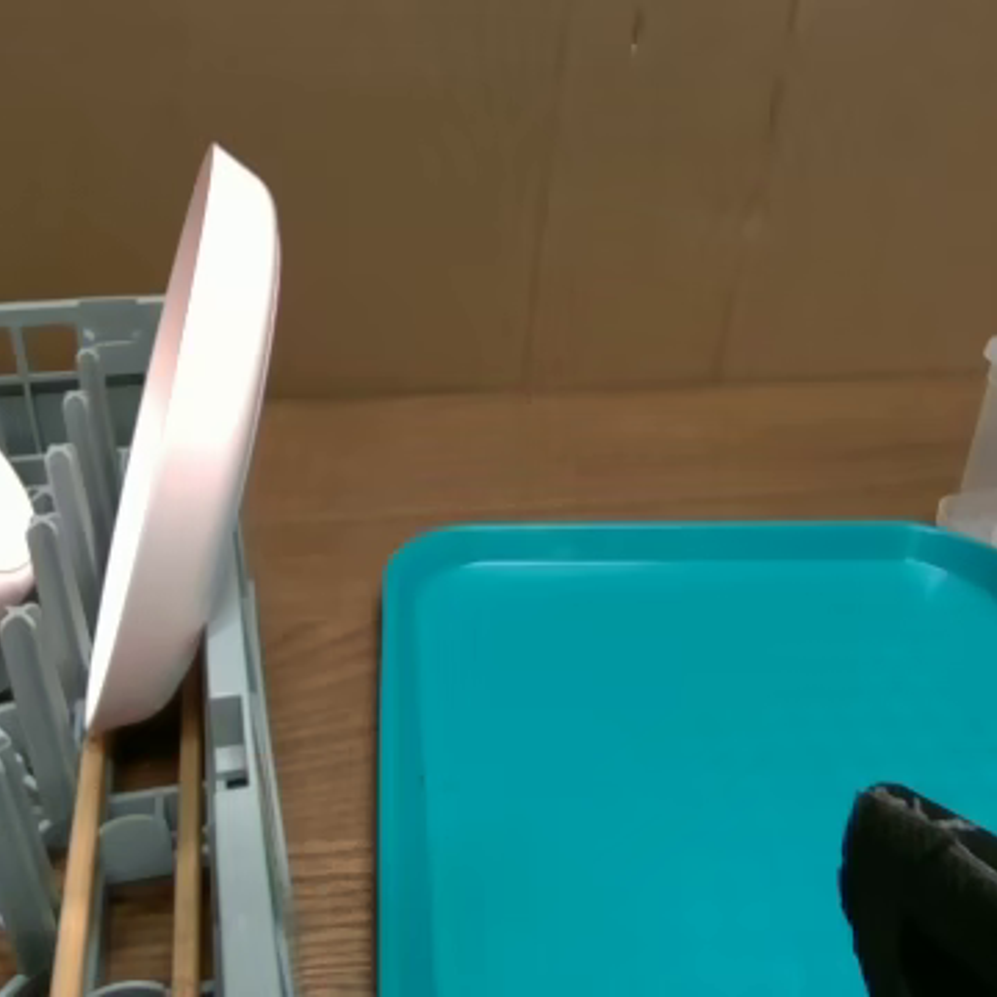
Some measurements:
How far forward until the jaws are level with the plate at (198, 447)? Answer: approx. 12.0 cm
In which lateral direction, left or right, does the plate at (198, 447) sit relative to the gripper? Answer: left
